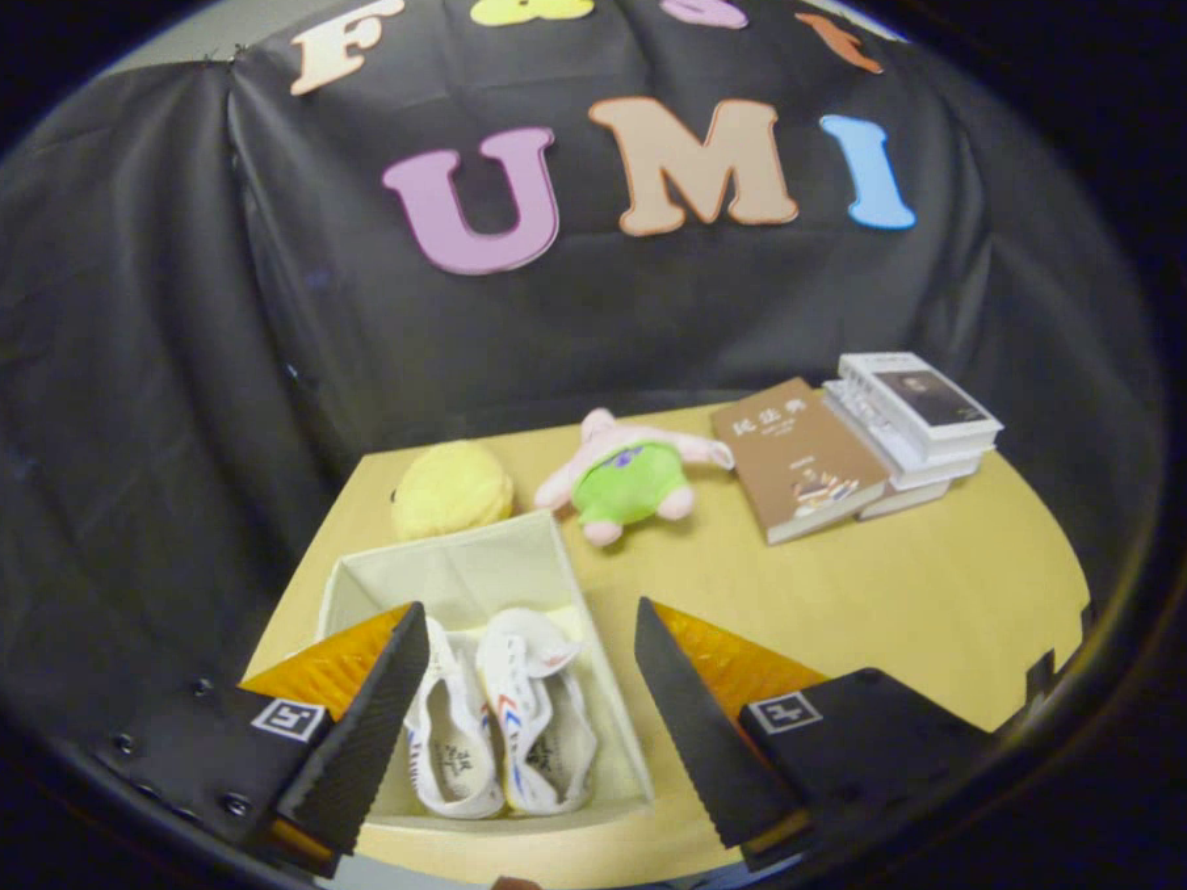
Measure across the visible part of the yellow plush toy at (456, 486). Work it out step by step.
Real size ≈ 15.3 cm
Edge pixels: (392, 498), (509, 477)
Apparent size = √((509 - 392)² + (498 - 477)²) = 119 px
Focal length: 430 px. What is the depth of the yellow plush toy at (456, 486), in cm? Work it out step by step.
Depth = focal length × real size / apparent size = 430 × 15.3 / 119 = 55.3 cm
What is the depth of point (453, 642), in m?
0.384
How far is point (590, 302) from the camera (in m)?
0.776
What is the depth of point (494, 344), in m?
0.846
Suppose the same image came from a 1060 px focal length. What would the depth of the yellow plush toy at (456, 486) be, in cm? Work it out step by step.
Depth = focal length × real size / apparent size = 1060 × 15.3 / 119 = 136.3 cm
